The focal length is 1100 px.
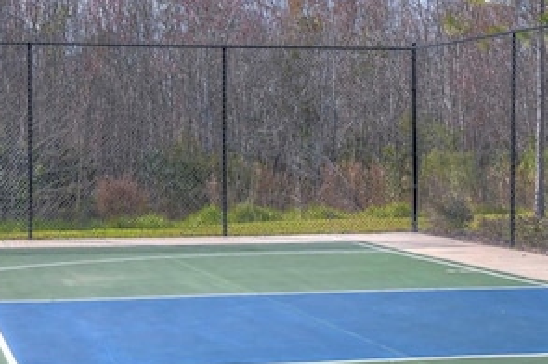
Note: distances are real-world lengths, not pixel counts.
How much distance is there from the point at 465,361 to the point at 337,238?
7.11 m

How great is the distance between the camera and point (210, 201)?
54.5 feet

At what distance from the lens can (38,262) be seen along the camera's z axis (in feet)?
38.3

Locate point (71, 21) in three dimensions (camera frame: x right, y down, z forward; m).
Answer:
(-3.40, -2.71, 18.26)

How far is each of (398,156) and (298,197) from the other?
182 centimetres

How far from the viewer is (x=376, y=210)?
1661 cm

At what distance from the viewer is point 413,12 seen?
2160cm

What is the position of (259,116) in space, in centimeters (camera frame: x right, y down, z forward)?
(-25, -108, 1808)

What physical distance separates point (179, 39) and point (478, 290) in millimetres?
10097

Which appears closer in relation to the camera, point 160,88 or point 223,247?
point 223,247

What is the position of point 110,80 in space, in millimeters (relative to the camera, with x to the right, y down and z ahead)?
(-2538, -1576, 16951)

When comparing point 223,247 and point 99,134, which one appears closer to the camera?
point 223,247

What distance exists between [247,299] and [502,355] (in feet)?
8.70

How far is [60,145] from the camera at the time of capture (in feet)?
52.7

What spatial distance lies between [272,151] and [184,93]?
5.60 ft

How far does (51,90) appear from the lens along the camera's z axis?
54.1 ft

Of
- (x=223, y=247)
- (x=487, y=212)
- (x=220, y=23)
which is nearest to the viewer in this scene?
(x=223, y=247)

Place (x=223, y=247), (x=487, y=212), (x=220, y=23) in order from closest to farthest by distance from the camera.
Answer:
(x=223, y=247), (x=487, y=212), (x=220, y=23)

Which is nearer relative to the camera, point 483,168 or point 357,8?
point 483,168

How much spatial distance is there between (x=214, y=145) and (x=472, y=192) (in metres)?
4.02

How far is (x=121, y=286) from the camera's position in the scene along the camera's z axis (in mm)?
10023

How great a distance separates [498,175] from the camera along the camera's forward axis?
17.4m

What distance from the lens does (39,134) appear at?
52.5 ft
